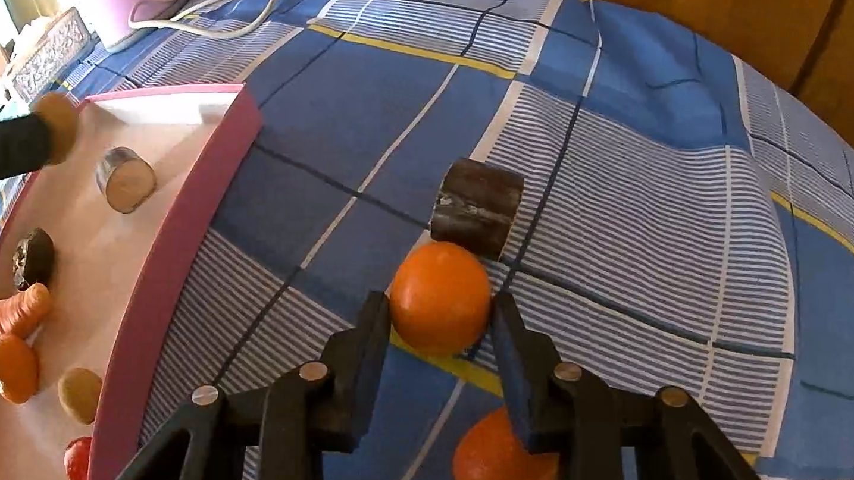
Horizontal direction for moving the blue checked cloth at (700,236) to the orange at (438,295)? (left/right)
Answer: left
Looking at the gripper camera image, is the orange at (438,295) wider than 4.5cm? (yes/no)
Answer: no
